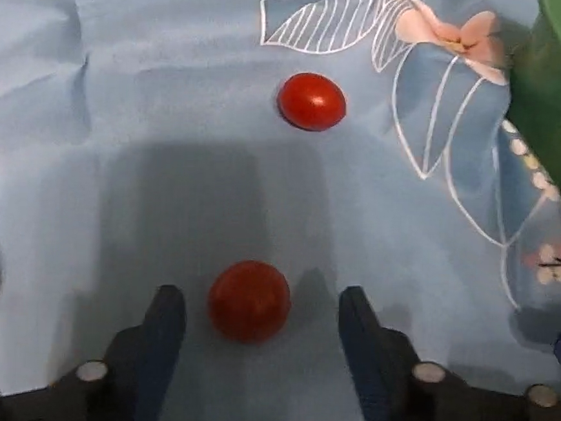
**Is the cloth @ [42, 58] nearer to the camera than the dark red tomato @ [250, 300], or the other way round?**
the dark red tomato

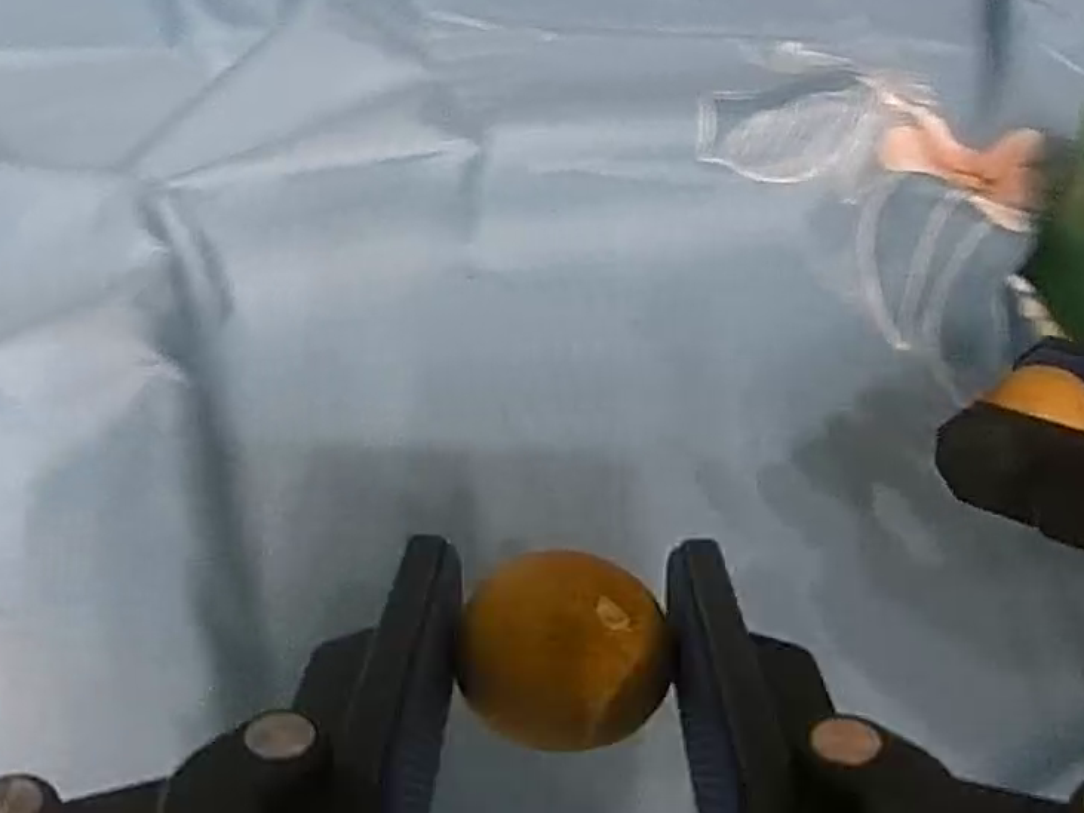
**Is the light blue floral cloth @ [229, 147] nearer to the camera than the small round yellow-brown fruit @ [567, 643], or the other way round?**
the small round yellow-brown fruit

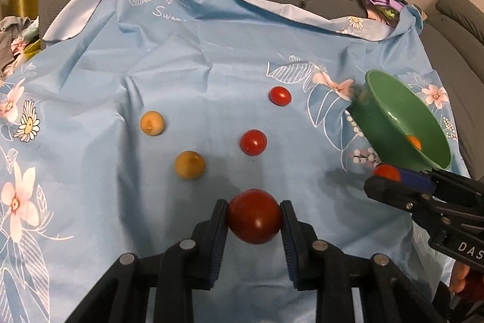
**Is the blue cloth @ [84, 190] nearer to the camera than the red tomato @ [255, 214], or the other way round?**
the red tomato

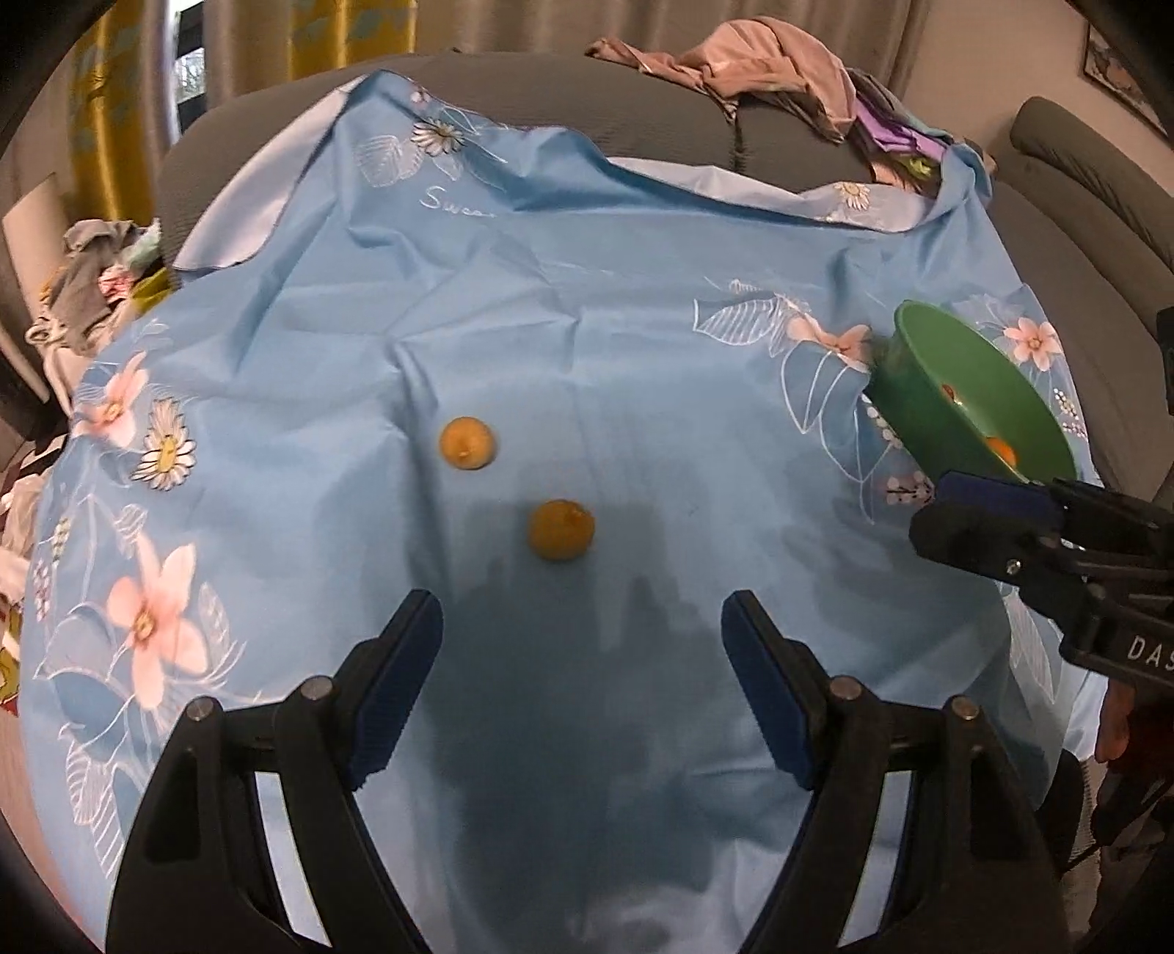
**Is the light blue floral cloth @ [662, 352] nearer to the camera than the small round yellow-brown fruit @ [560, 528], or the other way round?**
the small round yellow-brown fruit

